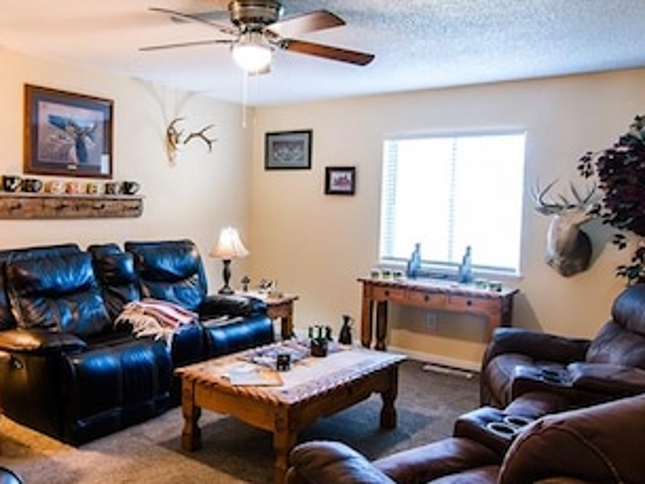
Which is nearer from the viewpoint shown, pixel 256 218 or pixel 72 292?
pixel 72 292

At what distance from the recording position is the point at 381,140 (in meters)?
5.94

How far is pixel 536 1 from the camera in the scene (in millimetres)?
3258

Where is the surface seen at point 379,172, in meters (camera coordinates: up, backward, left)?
(0.65, -5.94, -0.49)

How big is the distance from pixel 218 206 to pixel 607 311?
11.4 feet

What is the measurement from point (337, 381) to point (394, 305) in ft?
8.22

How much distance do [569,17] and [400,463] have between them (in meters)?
2.55

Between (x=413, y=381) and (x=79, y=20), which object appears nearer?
(x=79, y=20)

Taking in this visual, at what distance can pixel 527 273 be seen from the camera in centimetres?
529

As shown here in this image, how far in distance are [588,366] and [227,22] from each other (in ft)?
8.44

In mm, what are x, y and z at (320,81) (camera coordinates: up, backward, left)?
(1321, -5206, 48)

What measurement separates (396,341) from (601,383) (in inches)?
113

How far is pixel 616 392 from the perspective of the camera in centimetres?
300

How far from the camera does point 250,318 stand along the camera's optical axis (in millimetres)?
4652

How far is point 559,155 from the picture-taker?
5.16 metres

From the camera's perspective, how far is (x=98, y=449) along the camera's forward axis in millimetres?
3291

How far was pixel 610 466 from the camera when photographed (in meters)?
1.37

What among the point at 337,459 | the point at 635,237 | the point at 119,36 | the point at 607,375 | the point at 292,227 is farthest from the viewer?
the point at 292,227

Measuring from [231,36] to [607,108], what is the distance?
9.58 feet

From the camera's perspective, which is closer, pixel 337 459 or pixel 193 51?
pixel 337 459

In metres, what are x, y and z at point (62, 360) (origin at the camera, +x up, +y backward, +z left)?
(-0.66, -3.32, 1.46)

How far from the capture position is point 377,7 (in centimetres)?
331

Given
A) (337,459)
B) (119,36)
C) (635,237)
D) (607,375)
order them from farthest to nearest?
(635,237)
(119,36)
(607,375)
(337,459)
